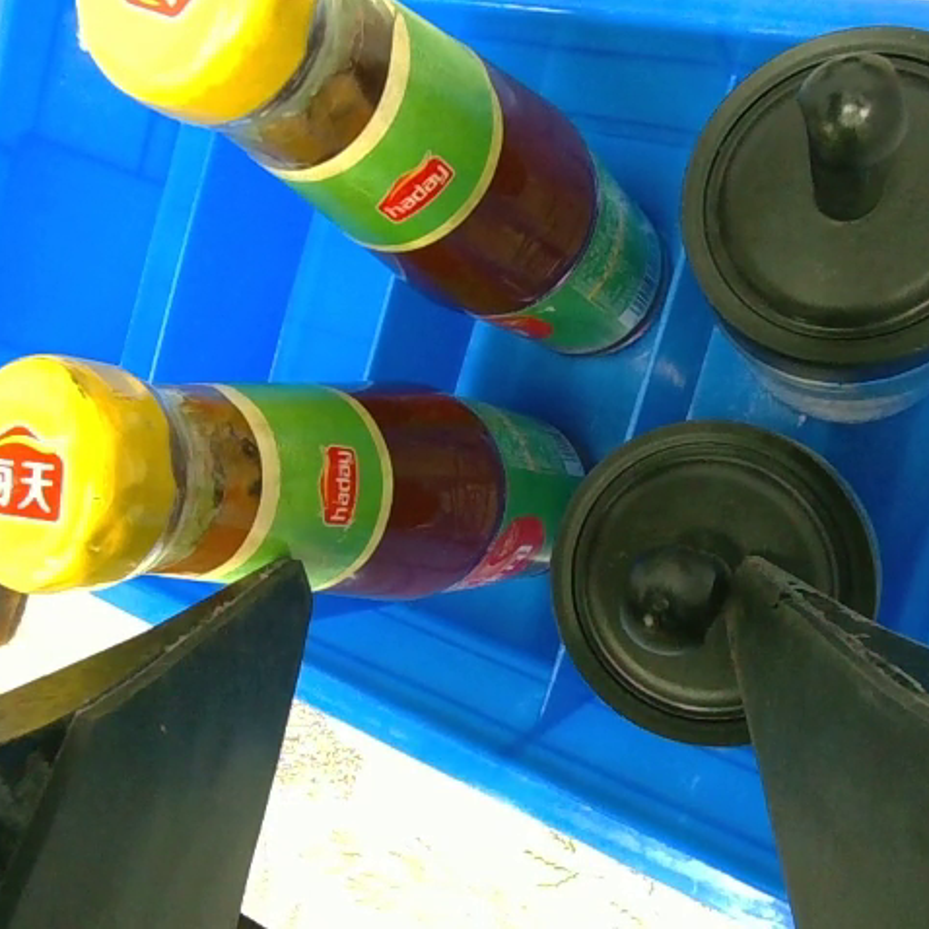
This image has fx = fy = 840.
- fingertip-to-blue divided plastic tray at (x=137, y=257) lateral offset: 16.2cm left.
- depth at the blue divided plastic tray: 35.5cm.
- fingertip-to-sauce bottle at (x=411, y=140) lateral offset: 1.7cm left.
